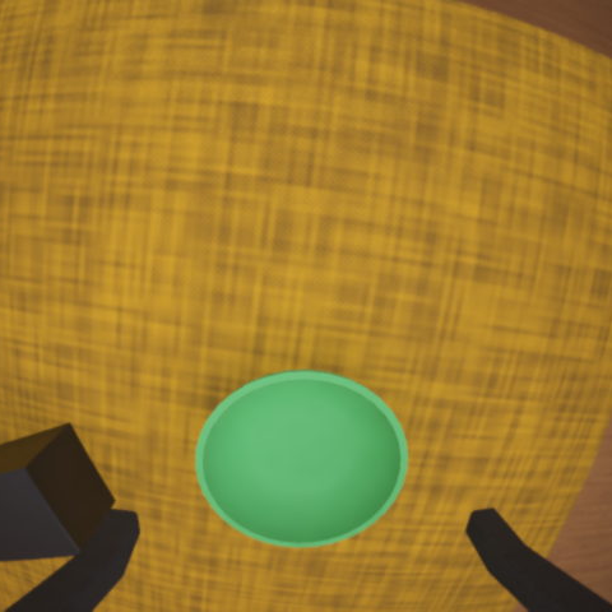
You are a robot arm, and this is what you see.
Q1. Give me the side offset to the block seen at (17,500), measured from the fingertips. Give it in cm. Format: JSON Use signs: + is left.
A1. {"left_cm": 12.3}

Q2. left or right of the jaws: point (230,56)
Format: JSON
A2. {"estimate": "left"}

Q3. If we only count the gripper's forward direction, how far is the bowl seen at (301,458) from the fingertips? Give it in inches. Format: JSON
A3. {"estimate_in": 2.5}

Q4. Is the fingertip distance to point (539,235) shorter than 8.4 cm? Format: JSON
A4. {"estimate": false}

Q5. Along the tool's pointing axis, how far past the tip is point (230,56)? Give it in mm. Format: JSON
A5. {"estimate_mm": 68}

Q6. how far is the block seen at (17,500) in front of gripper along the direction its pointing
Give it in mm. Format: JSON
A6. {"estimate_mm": 30}

